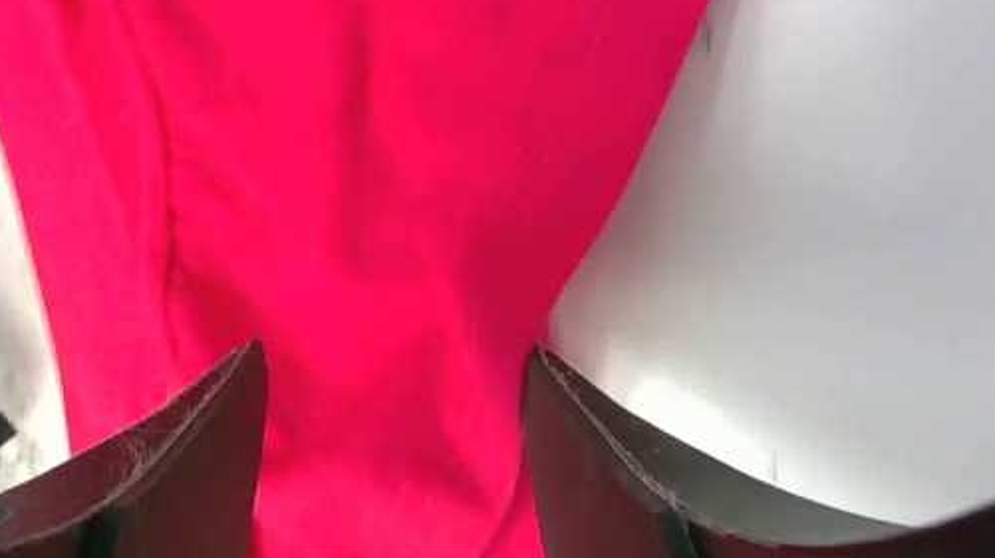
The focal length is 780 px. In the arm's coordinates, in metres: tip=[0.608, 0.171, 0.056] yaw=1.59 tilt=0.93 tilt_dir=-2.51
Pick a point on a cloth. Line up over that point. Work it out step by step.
Cloth: pixel (332, 48)
Spot straight below the gripper: (474, 337)
Gap right in the picture ≈ -0.039 m
Gap up in the picture ≈ 0.065 m
Picture right, in the arm's axes = (cos(yaw), sin(yaw)) = (cos(1.59), sin(1.59)) = (-0.019, 1.000)
Picture up, in the arm's axes = (-sin(yaw), cos(yaw)) = (-1.000, -0.019)
Move = gap right * picture right + gap up * picture up = -0.039 * (-0.019, 1.000) + 0.065 * (-1.000, -0.019) = (-0.064, -0.040) m
Target = tip + move = (0.608, 0.171) + (-0.064, -0.040) = (0.544, 0.131) m
Length of the move = sqrt((-0.064)^2 + (-0.040)^2) = 0.075 m
Already lined up (within 0.02 m)? 0.075 >= 0.02, so no
